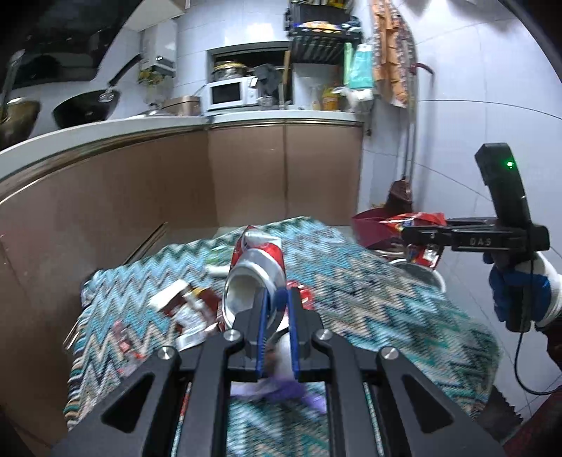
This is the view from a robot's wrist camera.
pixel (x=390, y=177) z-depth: 1020 mm
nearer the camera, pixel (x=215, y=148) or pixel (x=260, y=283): pixel (x=260, y=283)
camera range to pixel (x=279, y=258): 141 mm
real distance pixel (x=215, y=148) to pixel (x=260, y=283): 1210 mm
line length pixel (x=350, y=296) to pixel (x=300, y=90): 1661 mm
